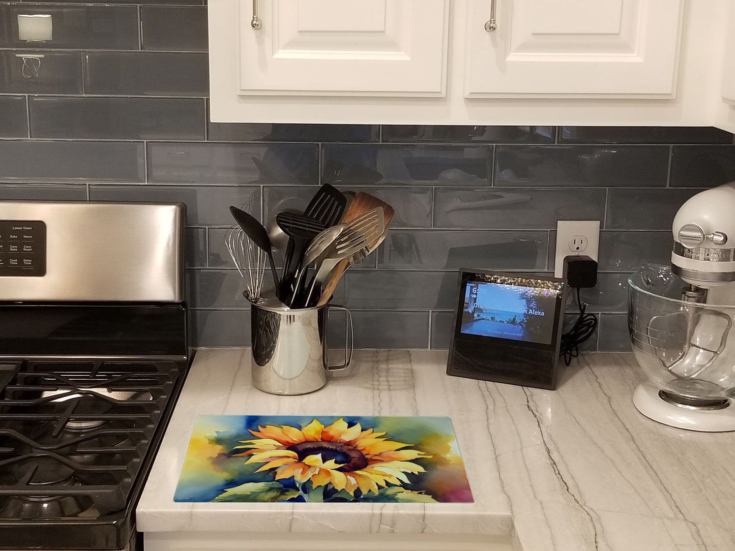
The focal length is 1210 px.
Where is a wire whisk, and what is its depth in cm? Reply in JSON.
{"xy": [247, 261], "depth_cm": 205.3}
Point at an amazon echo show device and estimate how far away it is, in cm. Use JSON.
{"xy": [507, 328], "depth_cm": 198.3}
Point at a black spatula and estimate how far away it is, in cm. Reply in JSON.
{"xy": [295, 244], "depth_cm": 191.7}
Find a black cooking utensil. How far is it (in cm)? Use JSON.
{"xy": [257, 237], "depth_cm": 188.4}
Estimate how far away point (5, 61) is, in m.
1.956
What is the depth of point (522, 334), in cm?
197.7
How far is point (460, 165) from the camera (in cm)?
202.4
